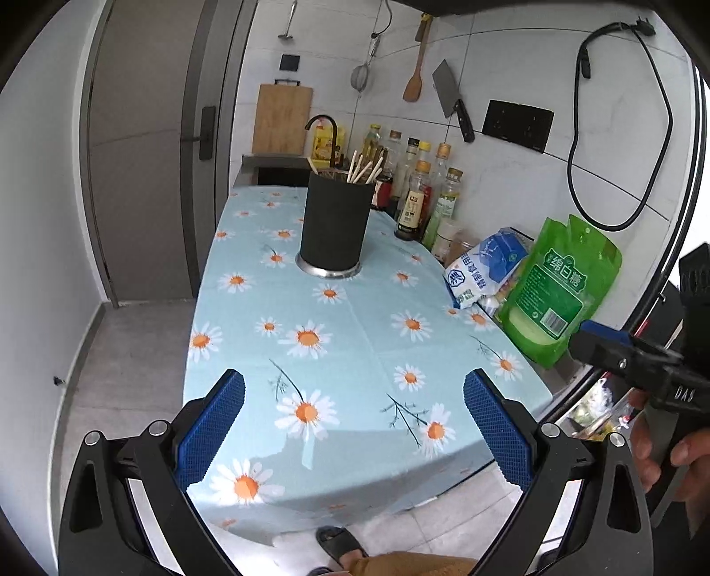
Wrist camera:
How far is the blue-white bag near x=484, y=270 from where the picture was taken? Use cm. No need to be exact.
47 cm.
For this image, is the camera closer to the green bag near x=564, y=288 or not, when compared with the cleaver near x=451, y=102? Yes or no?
Yes.
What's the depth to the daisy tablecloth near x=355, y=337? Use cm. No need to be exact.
35 cm.
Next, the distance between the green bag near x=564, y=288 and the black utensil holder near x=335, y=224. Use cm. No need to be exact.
37 cm.
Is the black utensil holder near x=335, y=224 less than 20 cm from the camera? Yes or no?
No.
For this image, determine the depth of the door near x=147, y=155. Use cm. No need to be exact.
94 cm.
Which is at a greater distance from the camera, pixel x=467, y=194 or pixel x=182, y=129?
Pixel x=182, y=129.
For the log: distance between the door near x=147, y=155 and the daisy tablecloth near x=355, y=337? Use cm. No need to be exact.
143 cm.
